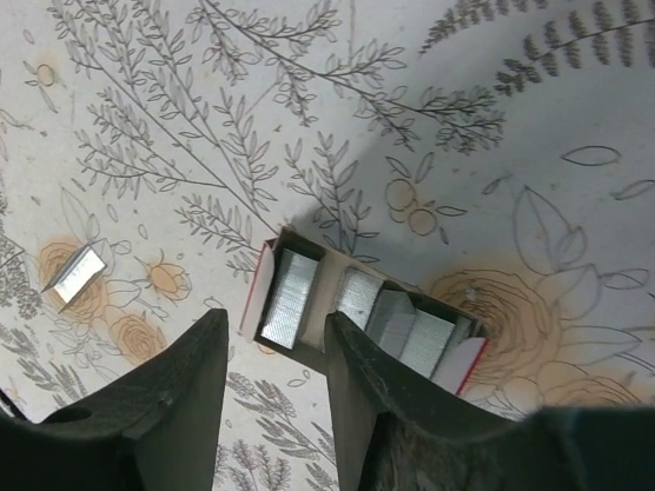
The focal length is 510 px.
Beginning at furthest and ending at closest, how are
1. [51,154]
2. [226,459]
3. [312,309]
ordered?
[226,459]
[51,154]
[312,309]

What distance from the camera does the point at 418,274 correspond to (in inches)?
6.34

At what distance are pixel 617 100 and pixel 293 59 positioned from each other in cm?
8.5

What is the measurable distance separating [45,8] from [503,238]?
0.174 meters

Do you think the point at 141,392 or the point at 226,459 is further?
the point at 226,459

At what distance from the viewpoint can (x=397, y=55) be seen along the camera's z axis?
0.465 ft

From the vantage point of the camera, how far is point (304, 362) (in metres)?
0.185

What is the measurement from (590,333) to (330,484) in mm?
116

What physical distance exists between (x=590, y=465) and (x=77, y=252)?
21.5cm

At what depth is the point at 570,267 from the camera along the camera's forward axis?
0.477ft

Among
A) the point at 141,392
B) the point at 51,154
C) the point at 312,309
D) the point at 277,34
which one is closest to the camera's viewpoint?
the point at 141,392

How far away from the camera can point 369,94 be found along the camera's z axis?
0.484 feet

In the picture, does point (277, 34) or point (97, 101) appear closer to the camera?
point (277, 34)

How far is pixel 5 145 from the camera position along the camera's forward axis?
20.3 cm

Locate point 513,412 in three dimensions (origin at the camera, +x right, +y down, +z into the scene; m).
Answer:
(0.058, 0.053, 0.166)

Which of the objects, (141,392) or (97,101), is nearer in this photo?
(141,392)

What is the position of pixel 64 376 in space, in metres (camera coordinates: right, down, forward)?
(-0.133, 0.066, 0.243)

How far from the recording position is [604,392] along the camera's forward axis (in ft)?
0.504

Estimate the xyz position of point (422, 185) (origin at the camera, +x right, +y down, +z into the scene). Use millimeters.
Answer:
(27, -17, 151)

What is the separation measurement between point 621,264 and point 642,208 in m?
0.015

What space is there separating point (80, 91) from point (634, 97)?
0.568ft

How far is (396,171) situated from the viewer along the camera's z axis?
0.152m

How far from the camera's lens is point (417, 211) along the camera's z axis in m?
0.154
